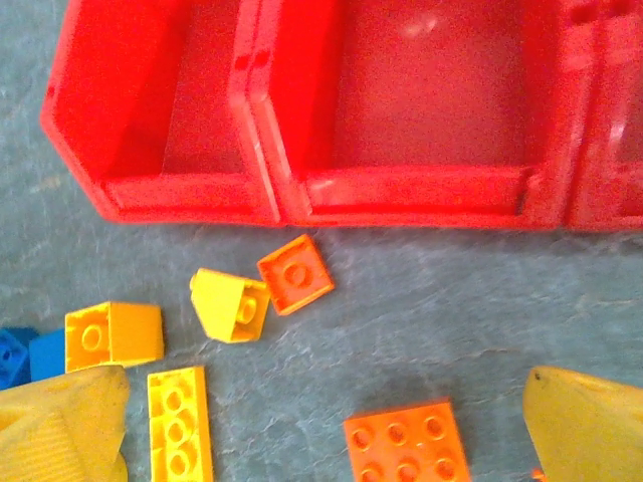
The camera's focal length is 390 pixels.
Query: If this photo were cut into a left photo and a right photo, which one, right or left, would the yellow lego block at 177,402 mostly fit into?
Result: left
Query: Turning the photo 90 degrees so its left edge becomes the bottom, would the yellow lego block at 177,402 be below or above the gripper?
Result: below
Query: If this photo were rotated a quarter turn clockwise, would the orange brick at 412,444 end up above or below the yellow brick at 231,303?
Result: below
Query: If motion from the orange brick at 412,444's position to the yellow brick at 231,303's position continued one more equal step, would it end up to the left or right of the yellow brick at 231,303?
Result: left
